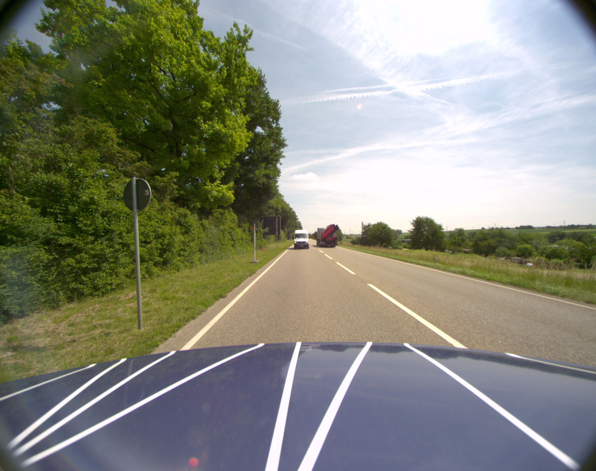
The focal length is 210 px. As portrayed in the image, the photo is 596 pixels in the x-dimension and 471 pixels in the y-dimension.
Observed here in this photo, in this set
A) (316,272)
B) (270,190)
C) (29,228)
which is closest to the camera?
(29,228)

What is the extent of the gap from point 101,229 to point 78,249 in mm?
725

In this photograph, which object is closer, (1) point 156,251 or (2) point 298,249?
(1) point 156,251

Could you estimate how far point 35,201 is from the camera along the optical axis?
183 inches

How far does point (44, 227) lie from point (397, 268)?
12332 millimetres

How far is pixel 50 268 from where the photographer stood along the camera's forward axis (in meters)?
4.56

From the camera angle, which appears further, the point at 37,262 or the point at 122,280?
the point at 122,280

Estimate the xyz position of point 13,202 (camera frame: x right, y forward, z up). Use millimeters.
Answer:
(-5399, 3958, 661)

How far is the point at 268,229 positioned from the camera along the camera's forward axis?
2937 centimetres

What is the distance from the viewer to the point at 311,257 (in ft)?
55.9

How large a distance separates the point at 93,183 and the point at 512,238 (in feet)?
356

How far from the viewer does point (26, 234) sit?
390cm

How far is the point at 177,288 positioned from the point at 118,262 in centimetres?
169

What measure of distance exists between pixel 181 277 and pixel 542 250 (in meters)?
107

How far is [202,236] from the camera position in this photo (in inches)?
452

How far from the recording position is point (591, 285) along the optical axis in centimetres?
667

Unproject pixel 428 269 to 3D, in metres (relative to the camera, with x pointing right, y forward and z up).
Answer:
(6.72, 10.92, -1.64)

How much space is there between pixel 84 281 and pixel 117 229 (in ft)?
4.91

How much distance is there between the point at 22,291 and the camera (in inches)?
156

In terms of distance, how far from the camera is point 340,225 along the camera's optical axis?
29048 millimetres

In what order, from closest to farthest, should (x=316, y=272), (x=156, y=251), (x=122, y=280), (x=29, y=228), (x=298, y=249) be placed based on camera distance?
1. (x=29, y=228)
2. (x=122, y=280)
3. (x=156, y=251)
4. (x=316, y=272)
5. (x=298, y=249)

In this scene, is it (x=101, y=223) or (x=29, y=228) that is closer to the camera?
(x=29, y=228)

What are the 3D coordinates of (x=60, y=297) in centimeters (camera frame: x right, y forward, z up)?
(-503, 442, -125)
